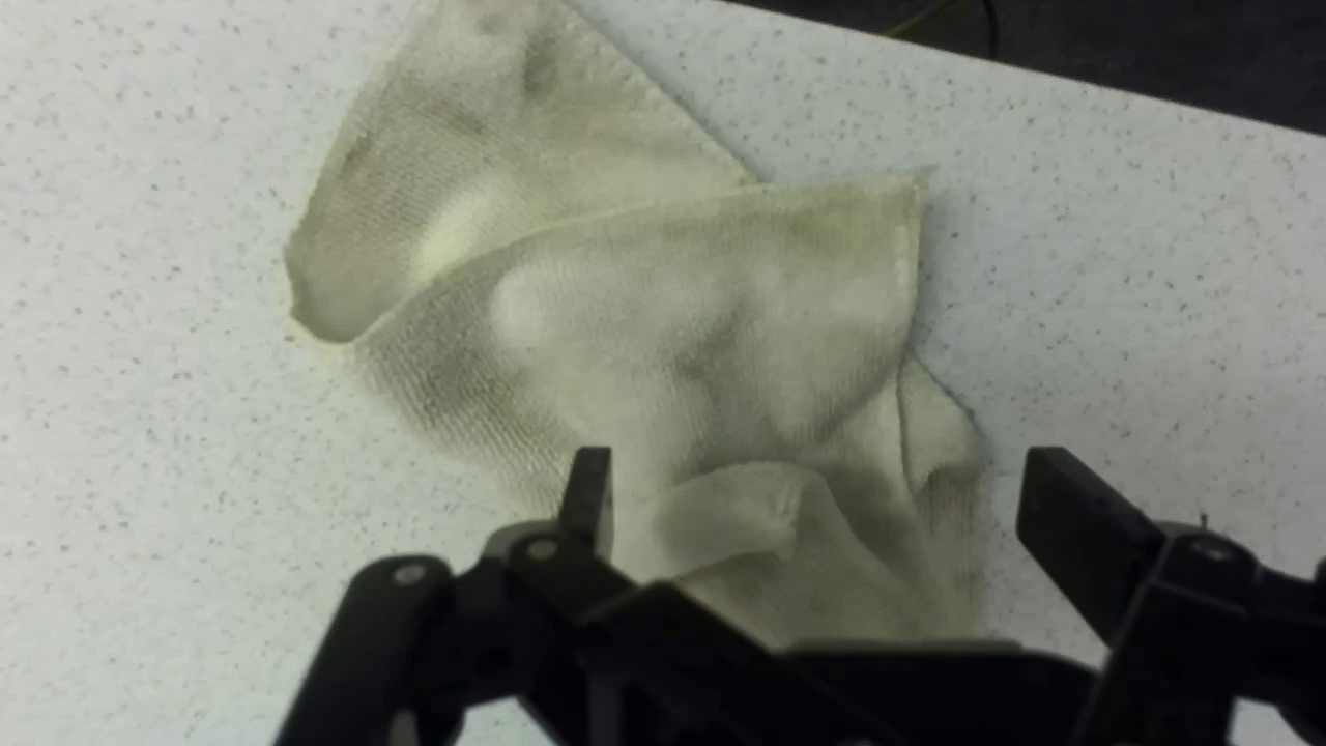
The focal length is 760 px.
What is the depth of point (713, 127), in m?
0.21
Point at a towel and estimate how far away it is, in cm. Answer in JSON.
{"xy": [564, 283], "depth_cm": 20.4}
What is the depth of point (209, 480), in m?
0.23
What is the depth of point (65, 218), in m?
0.21
